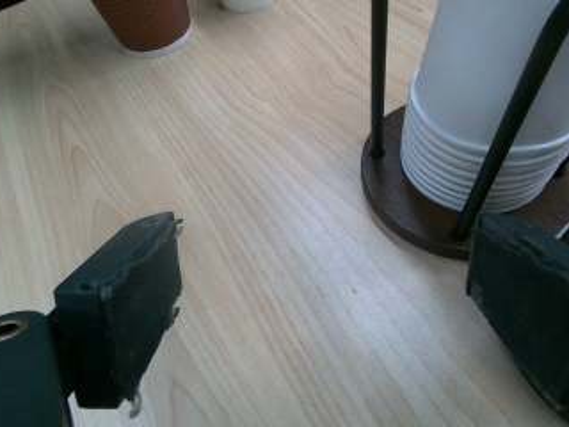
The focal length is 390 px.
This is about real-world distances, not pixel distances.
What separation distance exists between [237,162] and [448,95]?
5.31 inches

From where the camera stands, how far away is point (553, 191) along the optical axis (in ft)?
0.619

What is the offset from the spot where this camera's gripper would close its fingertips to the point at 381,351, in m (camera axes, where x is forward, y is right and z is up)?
(0.059, 0.032, -0.053)

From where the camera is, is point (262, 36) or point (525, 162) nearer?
point (525, 162)

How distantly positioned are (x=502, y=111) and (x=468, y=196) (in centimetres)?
3.7

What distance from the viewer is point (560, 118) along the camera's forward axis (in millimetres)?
140

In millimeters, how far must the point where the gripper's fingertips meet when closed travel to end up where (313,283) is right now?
86

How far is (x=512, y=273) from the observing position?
7.9 centimetres

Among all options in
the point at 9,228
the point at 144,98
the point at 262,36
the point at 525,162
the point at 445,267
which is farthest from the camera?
the point at 262,36

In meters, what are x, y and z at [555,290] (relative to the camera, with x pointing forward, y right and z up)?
(0.067, 0.048, -0.014)

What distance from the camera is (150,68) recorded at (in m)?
0.314

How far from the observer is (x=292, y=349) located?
7.00 inches

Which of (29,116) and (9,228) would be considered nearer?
(9,228)

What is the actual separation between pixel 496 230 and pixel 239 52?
27.3 cm

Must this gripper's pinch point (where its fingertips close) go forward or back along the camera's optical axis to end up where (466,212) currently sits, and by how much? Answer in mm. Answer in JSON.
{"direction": "forward", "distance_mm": 54}

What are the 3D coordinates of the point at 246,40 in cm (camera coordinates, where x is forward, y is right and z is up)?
(31.8, -3.1, 14.3)

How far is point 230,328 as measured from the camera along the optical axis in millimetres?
188

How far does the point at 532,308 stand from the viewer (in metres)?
0.073

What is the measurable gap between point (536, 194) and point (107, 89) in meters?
0.302

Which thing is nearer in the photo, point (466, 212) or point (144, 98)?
point (466, 212)

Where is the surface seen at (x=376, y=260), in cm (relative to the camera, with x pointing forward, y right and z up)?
(19.6, 4.7, -2.4)

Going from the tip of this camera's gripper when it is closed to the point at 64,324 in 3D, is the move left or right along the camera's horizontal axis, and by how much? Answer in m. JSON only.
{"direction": "left", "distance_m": 0.048}

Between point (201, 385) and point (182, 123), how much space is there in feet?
0.574

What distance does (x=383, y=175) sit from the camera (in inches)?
8.26

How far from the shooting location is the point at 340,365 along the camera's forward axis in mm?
171

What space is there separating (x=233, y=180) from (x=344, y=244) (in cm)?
8.0

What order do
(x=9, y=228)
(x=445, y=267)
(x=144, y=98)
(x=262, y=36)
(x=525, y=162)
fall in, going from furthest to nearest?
(x=262, y=36)
(x=144, y=98)
(x=9, y=228)
(x=445, y=267)
(x=525, y=162)
